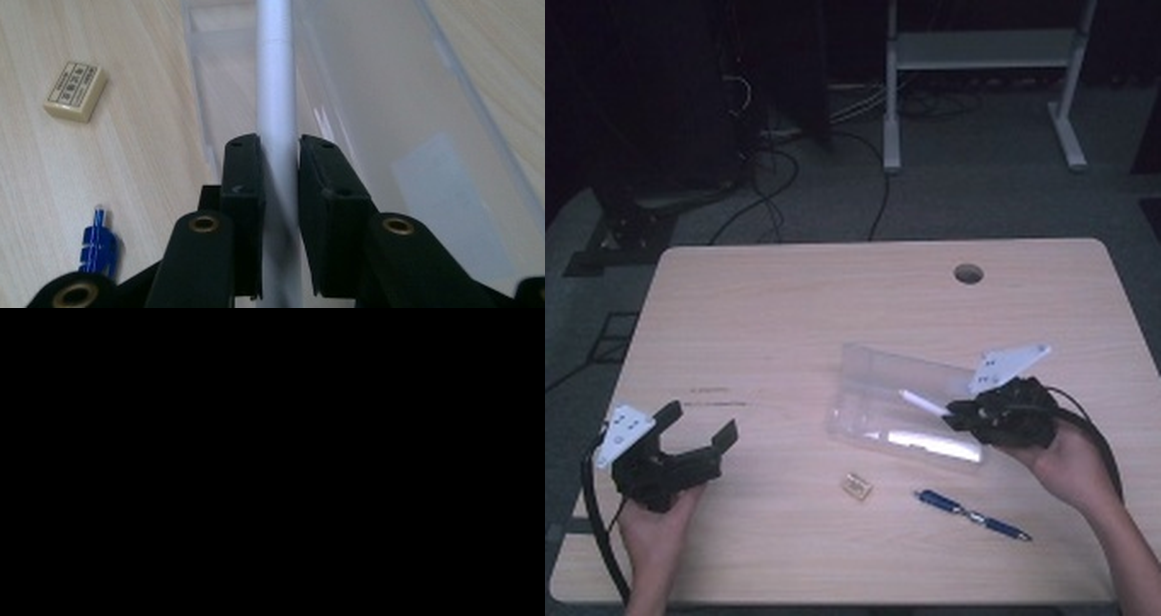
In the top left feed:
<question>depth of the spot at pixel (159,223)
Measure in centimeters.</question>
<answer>The spot at pixel (159,223) lies at roughly 18.3 centimeters from the camera.</answer>
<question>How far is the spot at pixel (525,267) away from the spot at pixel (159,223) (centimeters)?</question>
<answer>As the crow flies, the spot at pixel (525,267) to the spot at pixel (159,223) is 14.8 centimeters.</answer>
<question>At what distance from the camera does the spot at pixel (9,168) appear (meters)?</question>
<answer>The spot at pixel (9,168) appears at a camera distance of 0.182 meters.</answer>
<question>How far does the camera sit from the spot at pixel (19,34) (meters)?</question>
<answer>The spot at pixel (19,34) has a depth from the camera of 0.216 meters.</answer>
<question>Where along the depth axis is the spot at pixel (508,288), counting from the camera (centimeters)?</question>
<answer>From the viewpoint of this photo, the spot at pixel (508,288) is 12.8 centimeters away.</answer>
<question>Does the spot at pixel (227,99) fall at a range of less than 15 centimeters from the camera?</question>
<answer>No</answer>
